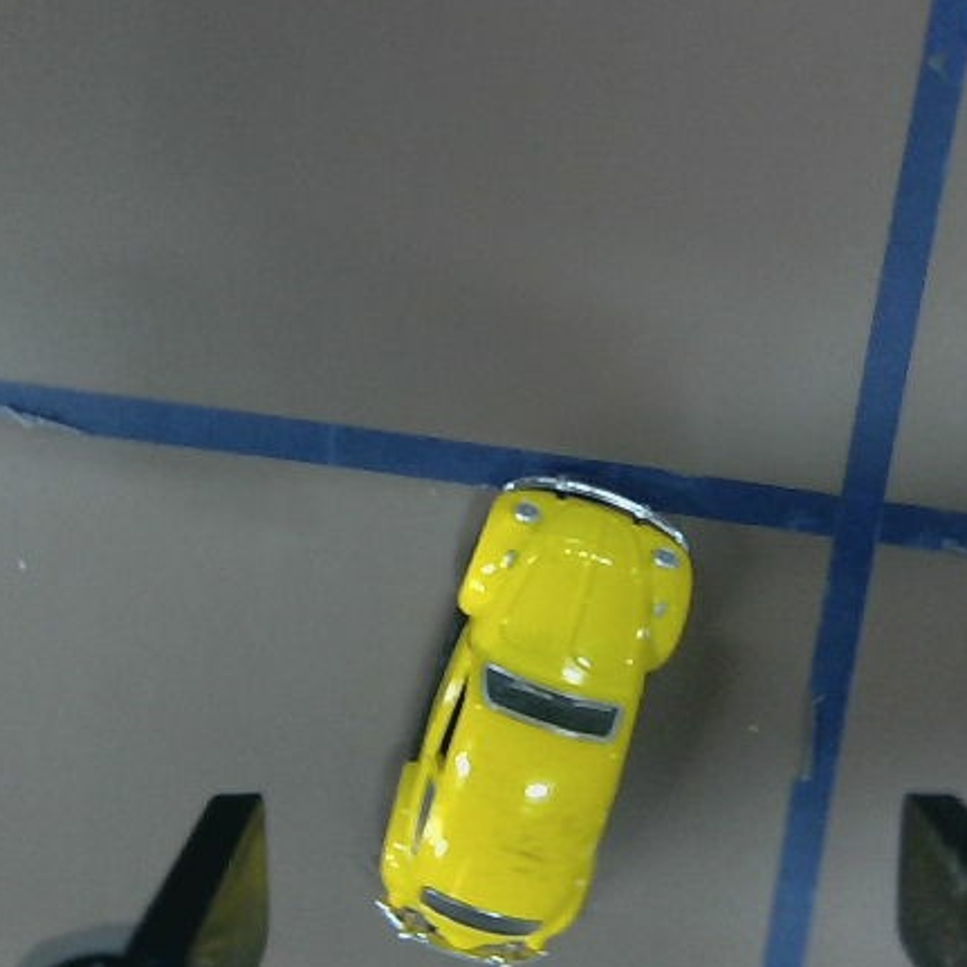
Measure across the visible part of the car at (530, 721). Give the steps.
Physical span ≈ 4.1 cm
Edges: (437, 689), (624, 755)
Span in the image = √((624 − 437)² + (755 − 689)²) = 198 px
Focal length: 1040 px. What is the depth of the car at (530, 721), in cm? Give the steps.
Depth = focal length × physical span / span in the image = 1040 × 4.1 / 198 = 21.5 cm
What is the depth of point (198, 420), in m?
0.233
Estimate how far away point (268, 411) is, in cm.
23.3
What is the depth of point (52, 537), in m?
0.238
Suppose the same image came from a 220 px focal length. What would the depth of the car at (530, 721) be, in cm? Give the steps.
Depth = focal length × physical span / span in the image = 220 × 4.1 / 198 = 4.6 cm
